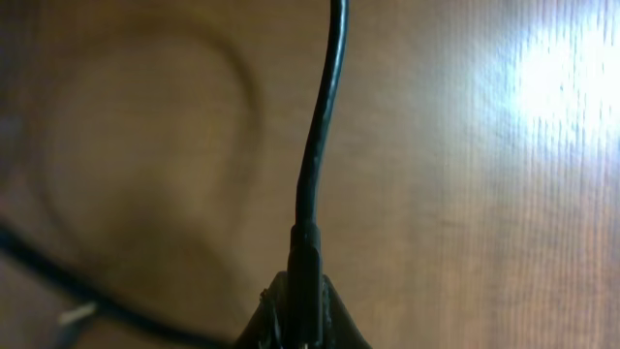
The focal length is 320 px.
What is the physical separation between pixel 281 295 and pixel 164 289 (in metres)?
0.13

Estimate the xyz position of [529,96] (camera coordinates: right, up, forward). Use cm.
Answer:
(10.5, 3.7, 14.7)

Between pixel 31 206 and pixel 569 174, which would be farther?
pixel 31 206

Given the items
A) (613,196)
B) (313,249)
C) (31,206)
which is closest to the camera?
(313,249)

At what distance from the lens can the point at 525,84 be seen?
0.15 m

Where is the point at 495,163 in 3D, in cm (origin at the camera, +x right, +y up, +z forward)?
(9.1, 0.5, 15.0)

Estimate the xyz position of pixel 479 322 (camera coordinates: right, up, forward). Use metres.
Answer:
(0.085, -0.073, 0.154)

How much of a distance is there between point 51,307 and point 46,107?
0.12 meters

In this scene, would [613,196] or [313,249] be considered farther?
[613,196]

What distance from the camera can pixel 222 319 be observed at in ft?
0.56

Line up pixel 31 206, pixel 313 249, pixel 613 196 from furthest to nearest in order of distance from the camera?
pixel 31 206
pixel 613 196
pixel 313 249

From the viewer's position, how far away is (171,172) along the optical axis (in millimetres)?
170

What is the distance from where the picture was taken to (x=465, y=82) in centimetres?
15.1

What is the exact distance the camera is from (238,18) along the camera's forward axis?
0.16 m

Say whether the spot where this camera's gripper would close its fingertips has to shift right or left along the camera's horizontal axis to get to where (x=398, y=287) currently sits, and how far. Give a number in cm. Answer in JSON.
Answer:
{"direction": "right", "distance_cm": 4.6}

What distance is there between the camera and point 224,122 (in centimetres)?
16.5

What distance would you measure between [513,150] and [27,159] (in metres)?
0.26

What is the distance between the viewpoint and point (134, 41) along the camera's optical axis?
0.17m

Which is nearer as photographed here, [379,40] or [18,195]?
[379,40]

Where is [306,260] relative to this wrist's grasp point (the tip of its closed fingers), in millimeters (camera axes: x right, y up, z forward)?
(0, 9, -2)

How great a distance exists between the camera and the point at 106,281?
0.583 feet

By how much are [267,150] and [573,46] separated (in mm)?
152

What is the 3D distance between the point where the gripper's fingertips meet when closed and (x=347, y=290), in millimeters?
74

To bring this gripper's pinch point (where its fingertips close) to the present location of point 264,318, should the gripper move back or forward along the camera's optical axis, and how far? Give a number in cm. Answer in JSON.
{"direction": "back", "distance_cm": 3.0}

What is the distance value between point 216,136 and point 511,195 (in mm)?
150

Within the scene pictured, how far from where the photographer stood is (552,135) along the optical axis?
14.7 cm

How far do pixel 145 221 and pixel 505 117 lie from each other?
0.19 metres
